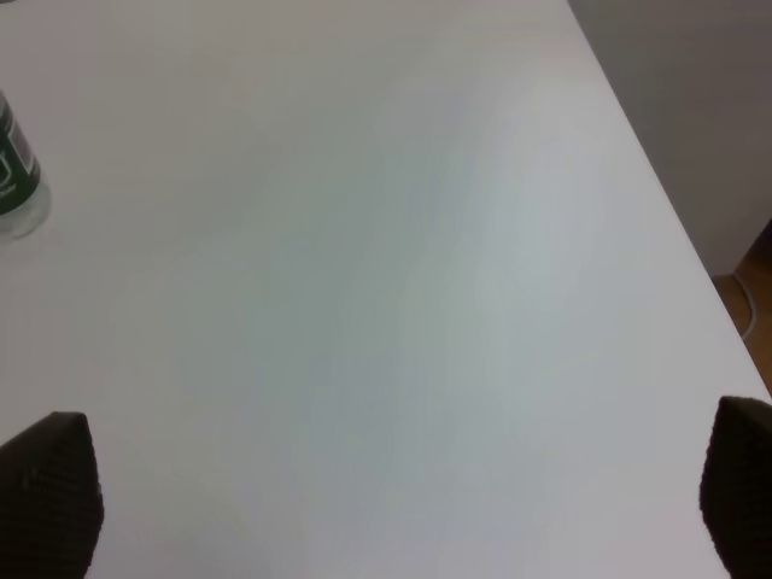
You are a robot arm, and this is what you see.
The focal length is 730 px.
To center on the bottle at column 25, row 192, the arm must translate left.
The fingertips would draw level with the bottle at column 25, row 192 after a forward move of 0.303 m.
